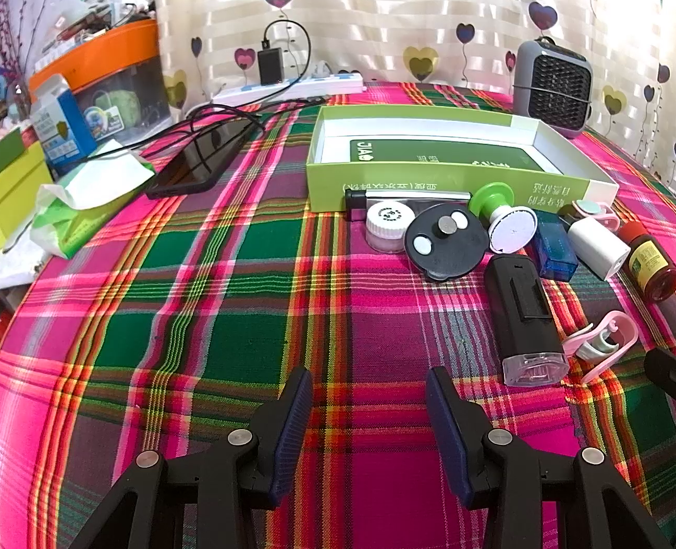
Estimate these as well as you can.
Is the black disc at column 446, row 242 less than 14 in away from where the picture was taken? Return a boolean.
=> True
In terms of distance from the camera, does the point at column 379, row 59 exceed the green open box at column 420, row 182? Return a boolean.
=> True
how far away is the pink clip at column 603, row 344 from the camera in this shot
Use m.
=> 0.108 m.
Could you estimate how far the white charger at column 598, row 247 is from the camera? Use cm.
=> 14.9 cm.
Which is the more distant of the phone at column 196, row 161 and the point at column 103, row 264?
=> The phone at column 196, row 161.
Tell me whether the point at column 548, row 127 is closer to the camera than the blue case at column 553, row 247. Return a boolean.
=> False
